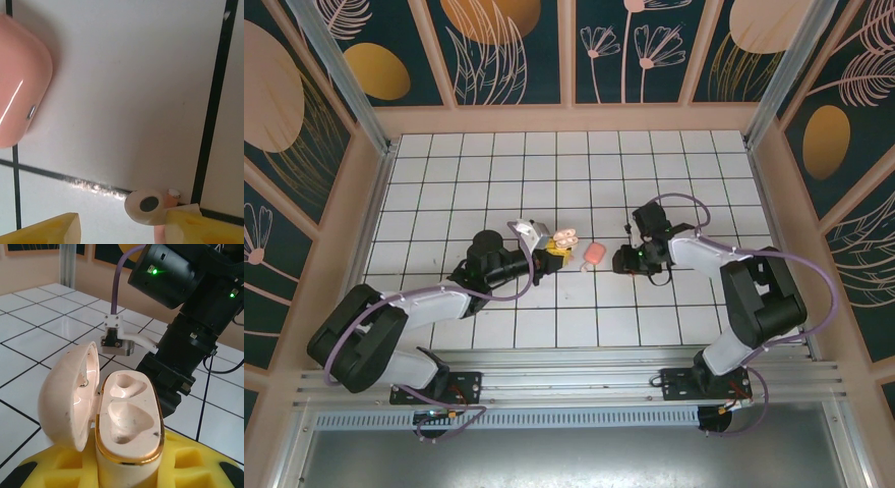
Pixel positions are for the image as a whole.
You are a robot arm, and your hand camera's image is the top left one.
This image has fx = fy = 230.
In the direction the gripper is pointing, how far off is the earbud at (148,203)? (in m) No need to be exact. Reply in plain English.
=> Approx. 0.01 m.
Left of the end effector or right of it, where's the earbud at (148,203)? Reply in plain English.
=> Confirmed: right.
